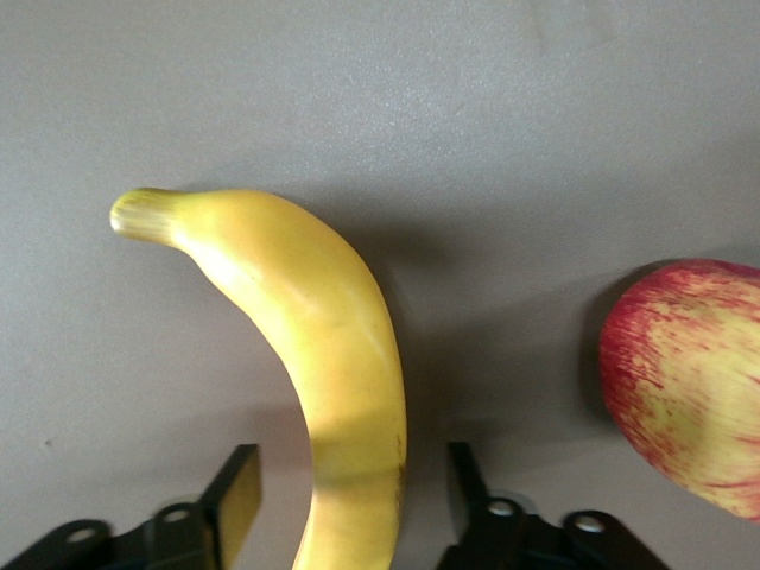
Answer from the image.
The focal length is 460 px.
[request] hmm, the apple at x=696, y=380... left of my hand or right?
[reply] right
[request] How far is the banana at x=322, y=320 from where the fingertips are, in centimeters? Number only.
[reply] 6.2
